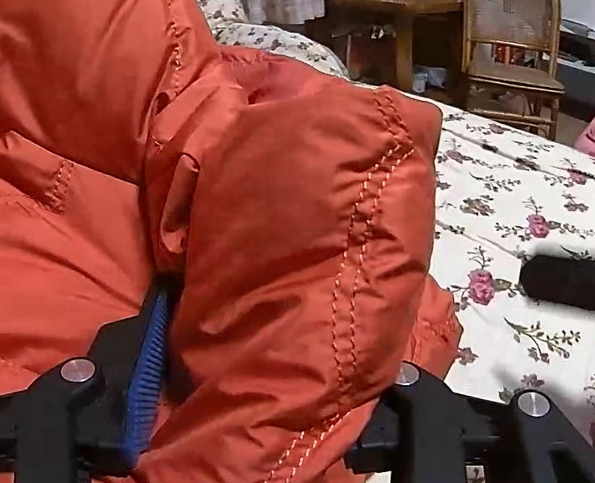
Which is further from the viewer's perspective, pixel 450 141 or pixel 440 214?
pixel 450 141

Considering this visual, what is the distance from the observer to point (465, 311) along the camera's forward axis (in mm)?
232

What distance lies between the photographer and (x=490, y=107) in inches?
62.59

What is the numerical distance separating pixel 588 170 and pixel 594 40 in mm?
2212

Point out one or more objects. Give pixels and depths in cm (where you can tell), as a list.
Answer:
- wicker chair [513, 51]: 159.0 cm
- orange puffer jacket [12, 167]
- wooden desk [397, 14]: 143.9 cm
- floral bed [556, 217]: 30.7 cm

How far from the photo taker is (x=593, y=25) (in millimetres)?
1896

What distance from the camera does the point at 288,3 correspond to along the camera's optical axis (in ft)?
4.43

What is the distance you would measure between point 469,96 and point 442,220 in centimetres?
149.3

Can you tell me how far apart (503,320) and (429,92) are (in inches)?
69.25

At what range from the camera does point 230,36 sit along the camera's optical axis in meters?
1.01

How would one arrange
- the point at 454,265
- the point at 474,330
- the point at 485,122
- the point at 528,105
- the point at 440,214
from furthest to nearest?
the point at 528,105 > the point at 485,122 > the point at 440,214 > the point at 454,265 > the point at 474,330

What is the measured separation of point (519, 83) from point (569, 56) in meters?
0.99

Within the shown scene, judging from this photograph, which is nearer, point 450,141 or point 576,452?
point 576,452

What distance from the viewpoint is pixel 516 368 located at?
0.19 meters

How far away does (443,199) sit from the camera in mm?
335

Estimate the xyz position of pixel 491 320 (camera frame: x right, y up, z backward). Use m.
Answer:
(0.104, -0.044, -0.222)

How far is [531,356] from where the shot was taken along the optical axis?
0.20 metres

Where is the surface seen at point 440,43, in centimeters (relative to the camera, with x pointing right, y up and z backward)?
(62.1, 80.0, -168.1)
